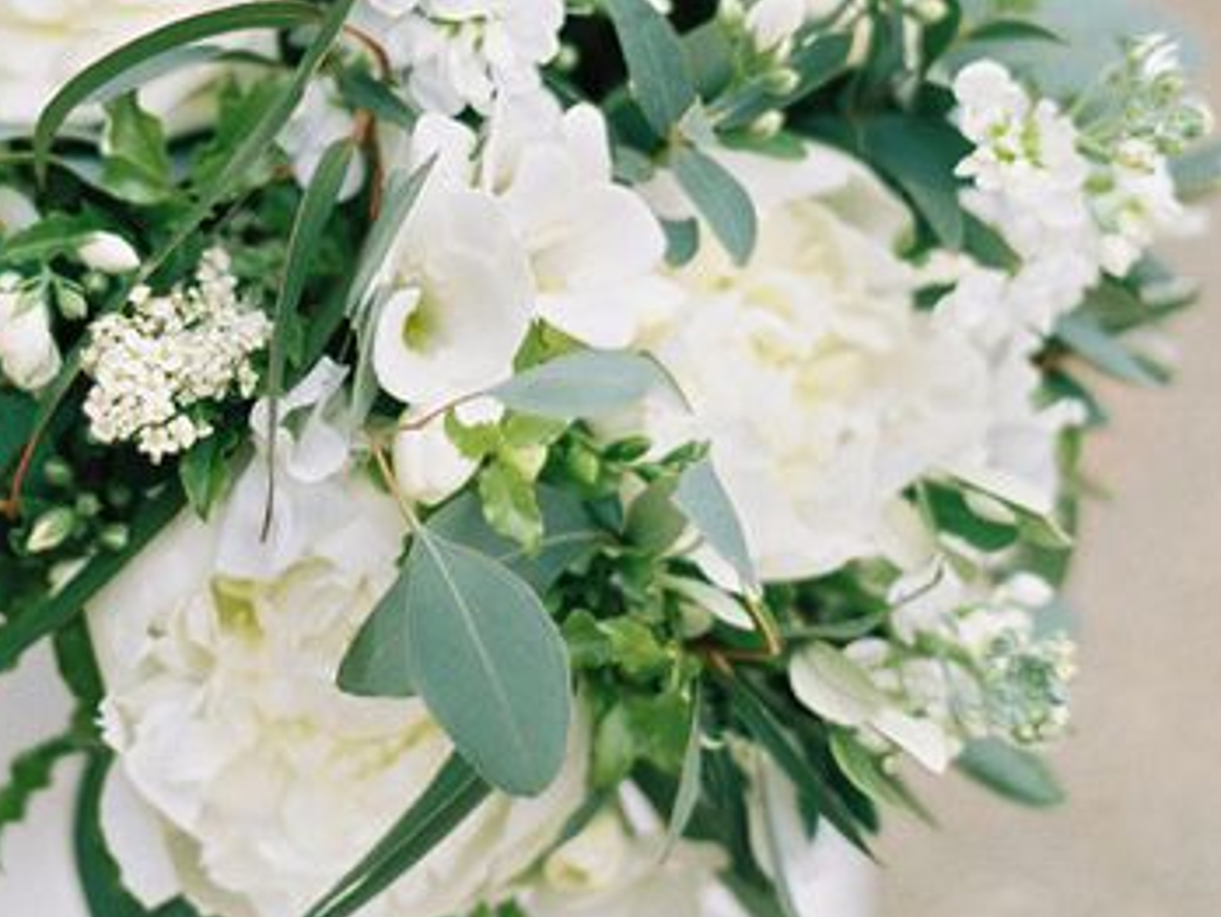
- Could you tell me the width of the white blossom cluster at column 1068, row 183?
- 5.6 centimeters
